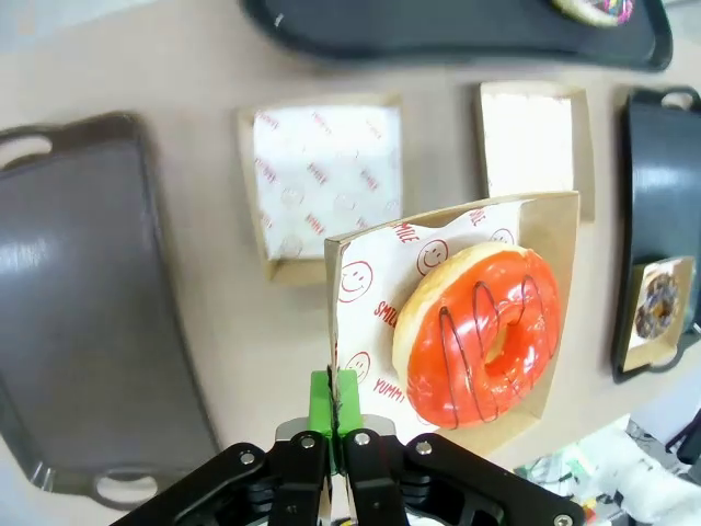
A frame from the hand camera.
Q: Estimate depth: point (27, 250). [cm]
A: 28.4 cm
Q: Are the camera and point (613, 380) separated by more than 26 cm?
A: yep
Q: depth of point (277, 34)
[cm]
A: 28.8 cm
